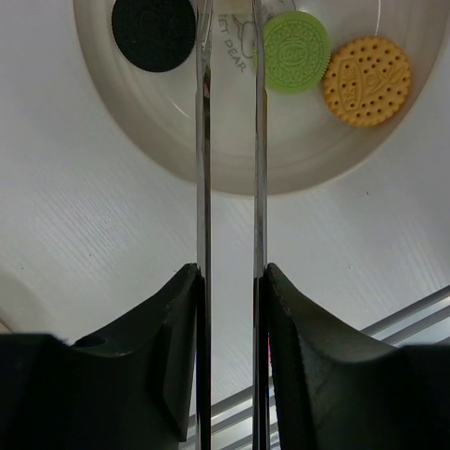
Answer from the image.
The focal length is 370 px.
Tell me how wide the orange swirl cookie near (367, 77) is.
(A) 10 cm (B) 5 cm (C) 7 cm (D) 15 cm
B
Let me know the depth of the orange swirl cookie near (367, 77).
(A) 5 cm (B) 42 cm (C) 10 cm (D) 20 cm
D
